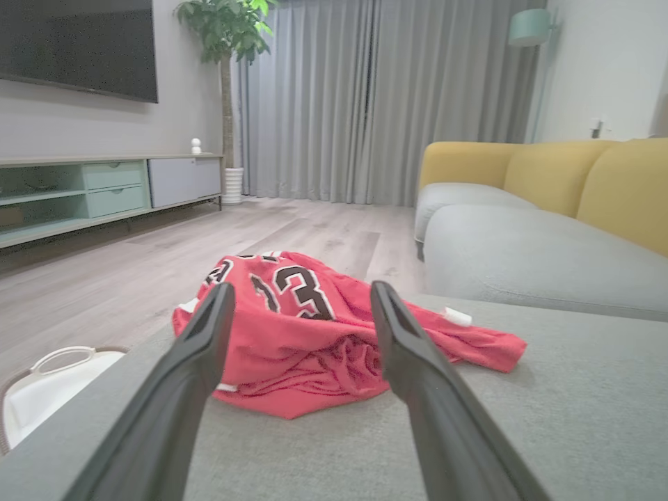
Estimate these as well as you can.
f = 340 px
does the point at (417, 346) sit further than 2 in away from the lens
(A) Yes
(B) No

(A) Yes

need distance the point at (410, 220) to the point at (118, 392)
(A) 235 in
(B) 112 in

(B) 112 in

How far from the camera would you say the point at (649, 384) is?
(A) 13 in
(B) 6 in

(A) 13 in

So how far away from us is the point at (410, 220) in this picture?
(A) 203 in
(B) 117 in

(B) 117 in

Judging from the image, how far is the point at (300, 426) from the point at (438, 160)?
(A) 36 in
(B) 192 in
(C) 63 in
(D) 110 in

(D) 110 in

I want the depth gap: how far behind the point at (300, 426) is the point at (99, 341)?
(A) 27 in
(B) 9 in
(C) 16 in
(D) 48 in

(A) 27 in

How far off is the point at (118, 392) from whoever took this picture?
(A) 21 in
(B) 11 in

(B) 11 in

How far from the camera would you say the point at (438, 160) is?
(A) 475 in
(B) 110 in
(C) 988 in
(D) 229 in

(B) 110 in

